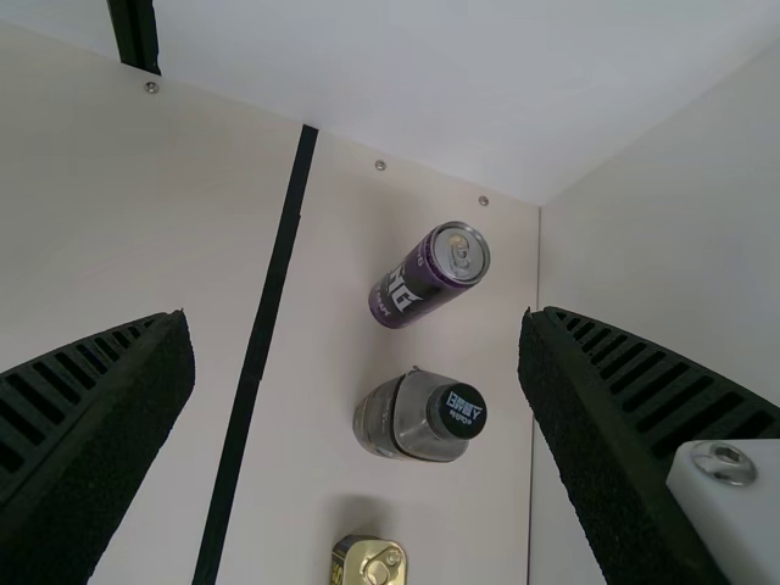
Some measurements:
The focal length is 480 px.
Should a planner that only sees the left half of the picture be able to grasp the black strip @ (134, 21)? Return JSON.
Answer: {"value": "yes"}
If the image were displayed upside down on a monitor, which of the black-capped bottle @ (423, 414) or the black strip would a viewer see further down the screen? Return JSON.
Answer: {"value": "the black strip"}
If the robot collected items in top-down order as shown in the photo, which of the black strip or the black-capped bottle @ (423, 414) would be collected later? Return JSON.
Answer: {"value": "the black-capped bottle"}
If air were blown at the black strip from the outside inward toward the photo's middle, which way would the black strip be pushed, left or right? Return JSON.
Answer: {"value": "right"}
